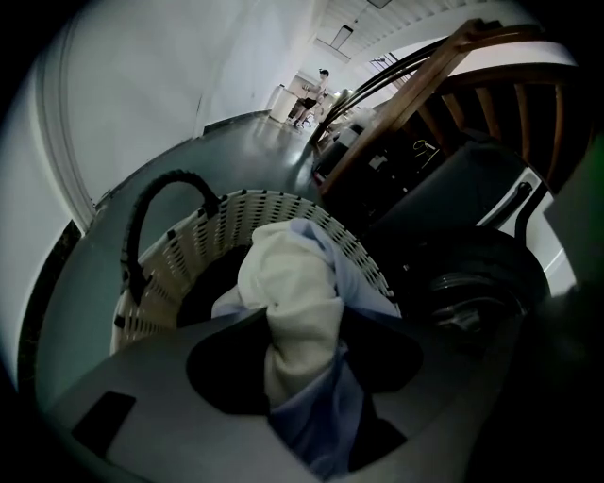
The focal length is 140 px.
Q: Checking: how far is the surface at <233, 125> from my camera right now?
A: About 1.28 meters from the camera.
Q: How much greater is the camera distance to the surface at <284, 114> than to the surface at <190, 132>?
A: Roughly 1.82 meters.
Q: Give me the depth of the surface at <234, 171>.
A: It's 0.83 meters away.
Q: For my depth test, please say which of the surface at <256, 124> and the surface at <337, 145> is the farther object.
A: The surface at <256, 124>, I'd say.
